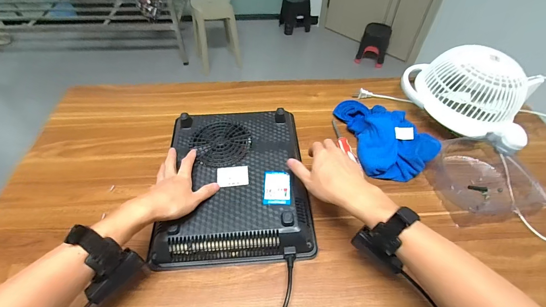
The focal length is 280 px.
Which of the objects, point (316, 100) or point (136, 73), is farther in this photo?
point (136, 73)

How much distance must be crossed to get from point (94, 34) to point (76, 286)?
2.23 metres

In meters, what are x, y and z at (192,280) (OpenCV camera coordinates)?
(-0.126, 0.199, 0.436)

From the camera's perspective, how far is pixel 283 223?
43.9 centimetres

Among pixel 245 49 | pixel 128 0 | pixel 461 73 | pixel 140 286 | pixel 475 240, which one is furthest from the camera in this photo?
pixel 245 49

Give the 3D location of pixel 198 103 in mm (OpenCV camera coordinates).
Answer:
(-190, -127, 713)

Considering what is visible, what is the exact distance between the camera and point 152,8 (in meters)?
1.96

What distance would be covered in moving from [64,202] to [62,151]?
0.12m

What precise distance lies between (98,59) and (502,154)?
2.41 m

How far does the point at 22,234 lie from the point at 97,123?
25.3cm

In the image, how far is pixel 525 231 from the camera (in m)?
0.51

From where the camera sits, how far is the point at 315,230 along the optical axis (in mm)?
489

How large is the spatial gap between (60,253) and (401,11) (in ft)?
8.00

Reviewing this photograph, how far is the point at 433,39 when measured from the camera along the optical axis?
6.221 ft

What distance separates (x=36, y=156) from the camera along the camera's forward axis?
586 mm

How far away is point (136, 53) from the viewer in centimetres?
207.1

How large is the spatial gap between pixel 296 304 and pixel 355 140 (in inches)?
14.16

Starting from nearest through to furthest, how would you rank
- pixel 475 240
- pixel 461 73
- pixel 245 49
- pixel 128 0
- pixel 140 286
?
pixel 140 286 → pixel 475 240 → pixel 461 73 → pixel 128 0 → pixel 245 49

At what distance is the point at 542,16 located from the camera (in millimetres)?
1125

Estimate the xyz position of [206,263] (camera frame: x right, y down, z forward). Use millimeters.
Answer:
(-109, 178, 451)

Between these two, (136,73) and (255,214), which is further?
(136,73)

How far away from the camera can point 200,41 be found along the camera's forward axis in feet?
6.32

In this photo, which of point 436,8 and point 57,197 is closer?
point 57,197
